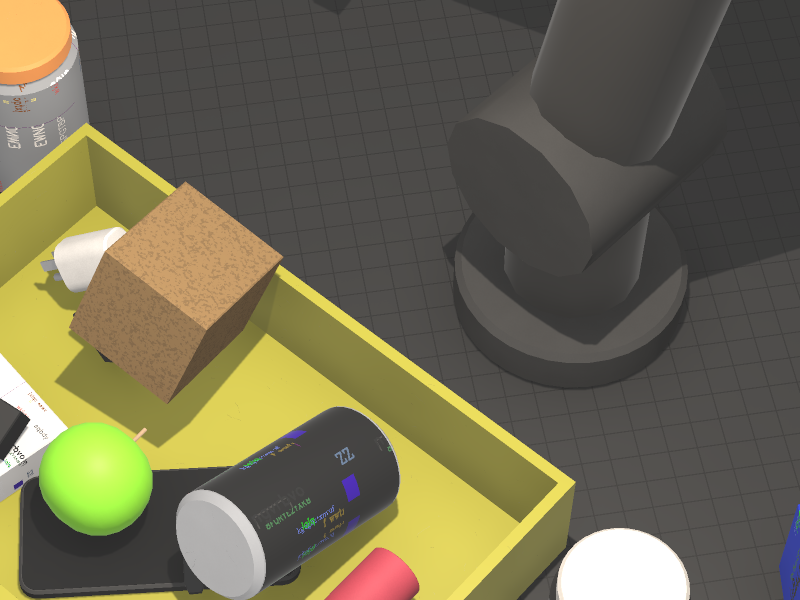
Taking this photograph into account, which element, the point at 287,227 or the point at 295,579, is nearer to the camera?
the point at 295,579

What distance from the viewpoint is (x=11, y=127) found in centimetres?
147.9

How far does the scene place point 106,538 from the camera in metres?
1.398

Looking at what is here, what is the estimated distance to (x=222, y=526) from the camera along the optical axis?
4.306ft

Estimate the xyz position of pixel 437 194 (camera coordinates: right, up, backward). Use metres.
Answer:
(0.024, 0.067, -1.554)

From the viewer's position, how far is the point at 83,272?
1454 mm

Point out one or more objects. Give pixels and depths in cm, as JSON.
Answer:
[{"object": "can", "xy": [287, 502], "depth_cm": 132.3}]

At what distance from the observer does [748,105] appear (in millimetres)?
1599

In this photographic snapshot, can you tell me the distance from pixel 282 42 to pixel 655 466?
395mm

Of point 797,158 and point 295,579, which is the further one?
point 797,158

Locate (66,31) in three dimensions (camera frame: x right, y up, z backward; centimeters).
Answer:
(-19.8, 16.0, -145.6)

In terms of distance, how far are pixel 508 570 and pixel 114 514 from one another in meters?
0.220

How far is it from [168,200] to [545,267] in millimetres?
218

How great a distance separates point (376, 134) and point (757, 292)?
266mm

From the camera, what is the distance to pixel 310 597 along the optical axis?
1.389 m

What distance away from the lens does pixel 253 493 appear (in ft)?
4.319

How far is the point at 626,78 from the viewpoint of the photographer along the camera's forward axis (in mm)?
1253

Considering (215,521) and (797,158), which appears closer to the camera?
(215,521)
